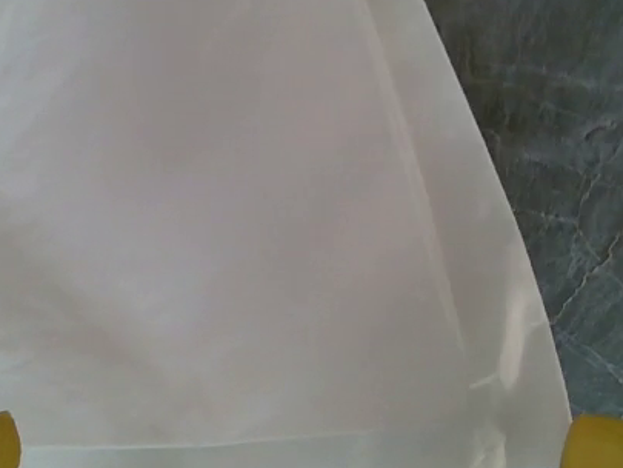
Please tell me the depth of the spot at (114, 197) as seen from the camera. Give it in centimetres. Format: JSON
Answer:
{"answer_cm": 16.1}
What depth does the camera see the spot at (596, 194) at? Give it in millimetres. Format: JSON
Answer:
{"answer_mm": 153}
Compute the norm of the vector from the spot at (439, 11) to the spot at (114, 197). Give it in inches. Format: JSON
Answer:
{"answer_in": 4.0}
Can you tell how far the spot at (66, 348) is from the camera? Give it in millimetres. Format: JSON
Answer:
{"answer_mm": 152}
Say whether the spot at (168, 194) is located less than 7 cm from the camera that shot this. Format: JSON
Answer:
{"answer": false}
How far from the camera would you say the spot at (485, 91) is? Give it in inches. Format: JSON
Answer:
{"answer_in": 6.3}
